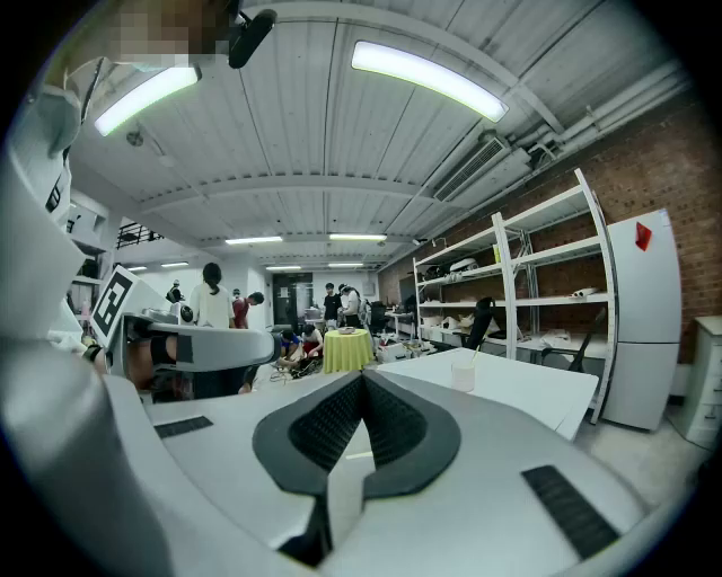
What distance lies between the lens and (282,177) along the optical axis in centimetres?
200.4

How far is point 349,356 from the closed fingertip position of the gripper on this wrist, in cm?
211.1

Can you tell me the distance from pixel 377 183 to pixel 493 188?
170.1 centimetres

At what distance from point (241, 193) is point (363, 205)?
2055mm

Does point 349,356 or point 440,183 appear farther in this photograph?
point 440,183

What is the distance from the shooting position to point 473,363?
1.726 feet

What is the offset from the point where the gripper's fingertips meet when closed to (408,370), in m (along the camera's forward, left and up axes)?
(0.710, -0.246, -0.381)

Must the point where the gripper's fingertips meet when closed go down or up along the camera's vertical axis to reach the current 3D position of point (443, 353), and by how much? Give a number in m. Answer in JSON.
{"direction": "down", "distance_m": 0.361}

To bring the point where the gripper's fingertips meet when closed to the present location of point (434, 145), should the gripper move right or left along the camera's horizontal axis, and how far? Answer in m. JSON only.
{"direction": "right", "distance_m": 0.883}

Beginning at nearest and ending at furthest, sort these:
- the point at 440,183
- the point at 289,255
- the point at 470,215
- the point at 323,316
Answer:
the point at 440,183 < the point at 470,215 < the point at 323,316 < the point at 289,255

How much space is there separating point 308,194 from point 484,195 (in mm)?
2774

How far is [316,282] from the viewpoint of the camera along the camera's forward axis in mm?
5943

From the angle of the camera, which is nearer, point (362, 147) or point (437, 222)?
point (362, 147)

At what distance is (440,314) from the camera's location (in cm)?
362.0

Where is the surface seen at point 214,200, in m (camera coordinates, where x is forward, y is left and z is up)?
(2.167, 2.518, 1.479)

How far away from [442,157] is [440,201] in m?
0.70

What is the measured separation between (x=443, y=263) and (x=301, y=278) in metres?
4.76

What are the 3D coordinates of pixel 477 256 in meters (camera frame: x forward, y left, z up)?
(2.555, -1.952, 0.518)

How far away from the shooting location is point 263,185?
6.324ft

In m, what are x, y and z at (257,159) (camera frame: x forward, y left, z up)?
(1.625, 1.307, 1.587)

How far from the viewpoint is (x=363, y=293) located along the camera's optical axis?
6451 mm

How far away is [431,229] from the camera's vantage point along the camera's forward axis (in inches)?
155.79

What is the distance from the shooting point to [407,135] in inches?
59.79

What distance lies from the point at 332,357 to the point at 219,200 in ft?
10.39

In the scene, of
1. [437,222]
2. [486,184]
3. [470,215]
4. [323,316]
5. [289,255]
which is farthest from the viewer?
[289,255]

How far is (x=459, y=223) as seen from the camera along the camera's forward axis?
2961 mm

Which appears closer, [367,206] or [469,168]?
[469,168]
